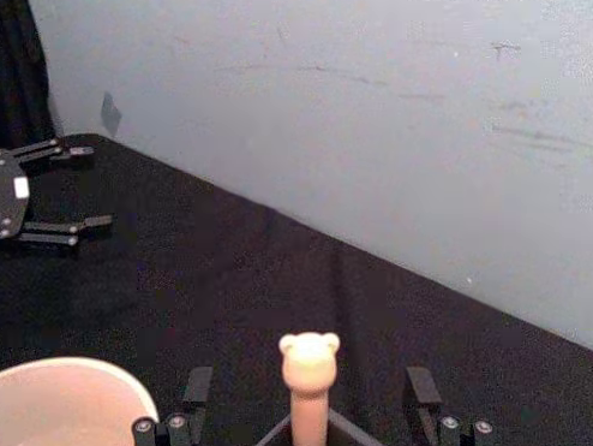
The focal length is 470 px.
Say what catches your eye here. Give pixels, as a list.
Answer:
- handle (305, 424)

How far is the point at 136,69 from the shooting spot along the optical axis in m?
0.689

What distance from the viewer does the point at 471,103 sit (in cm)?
38.7

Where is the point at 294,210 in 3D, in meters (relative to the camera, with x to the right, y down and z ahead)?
(-0.002, -0.014, 0.576)

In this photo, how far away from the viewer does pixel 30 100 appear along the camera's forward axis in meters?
0.887

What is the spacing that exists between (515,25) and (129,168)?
55.2 centimetres

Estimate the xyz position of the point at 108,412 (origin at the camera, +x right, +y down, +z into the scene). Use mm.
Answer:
(-112, 113, 275)

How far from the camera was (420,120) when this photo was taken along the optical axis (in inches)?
16.61

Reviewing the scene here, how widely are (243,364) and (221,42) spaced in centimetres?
37.0

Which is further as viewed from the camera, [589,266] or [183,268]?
[183,268]

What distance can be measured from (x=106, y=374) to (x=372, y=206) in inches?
12.30

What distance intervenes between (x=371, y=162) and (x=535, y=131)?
0.510 feet

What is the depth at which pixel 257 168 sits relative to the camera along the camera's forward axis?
59.2cm

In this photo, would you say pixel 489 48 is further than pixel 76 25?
No

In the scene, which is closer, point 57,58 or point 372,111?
point 372,111

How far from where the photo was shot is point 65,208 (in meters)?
0.609

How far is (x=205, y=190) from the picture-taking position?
2.092 ft

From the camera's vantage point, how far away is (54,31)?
808mm
